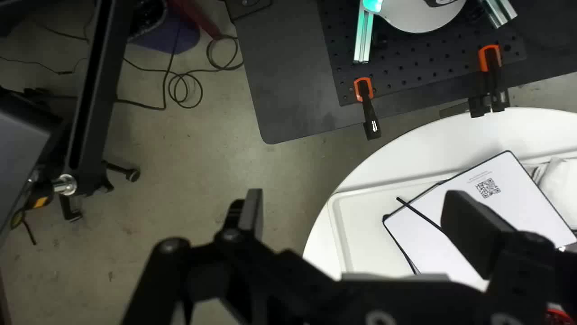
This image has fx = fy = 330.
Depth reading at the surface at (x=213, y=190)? 173cm
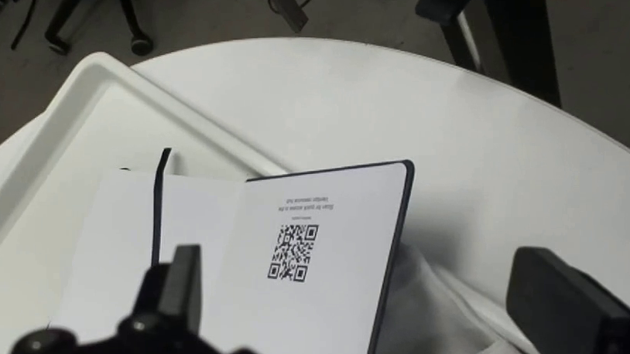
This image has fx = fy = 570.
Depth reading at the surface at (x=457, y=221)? 35cm
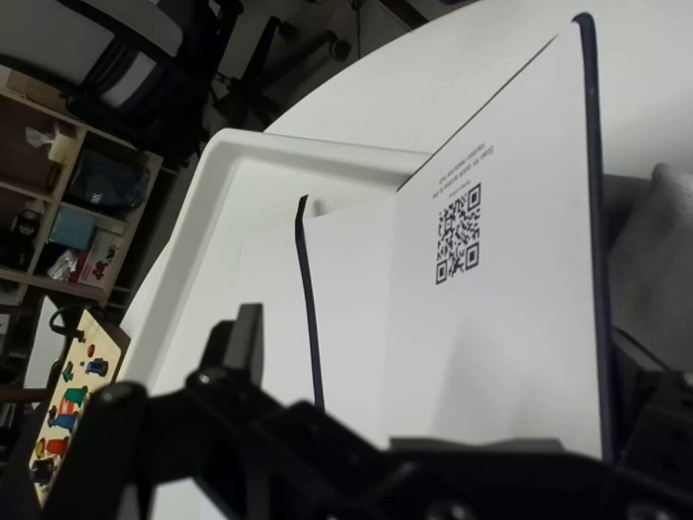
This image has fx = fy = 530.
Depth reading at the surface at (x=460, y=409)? 20cm
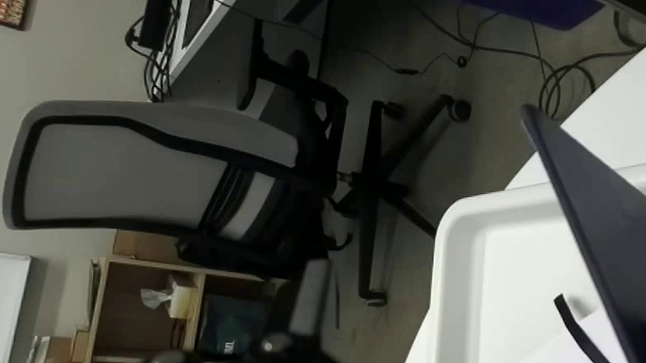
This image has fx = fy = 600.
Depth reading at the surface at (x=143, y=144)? 145cm
